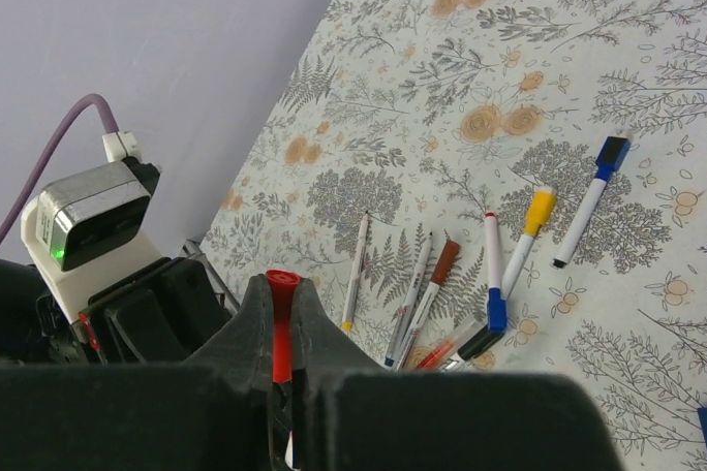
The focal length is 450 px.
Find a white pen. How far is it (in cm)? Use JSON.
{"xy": [365, 221], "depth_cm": 49.7}
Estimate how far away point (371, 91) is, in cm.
56.2
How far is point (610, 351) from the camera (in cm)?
29.8
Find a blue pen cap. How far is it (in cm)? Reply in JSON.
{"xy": [614, 150], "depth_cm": 32.4}
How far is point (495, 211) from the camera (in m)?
0.390
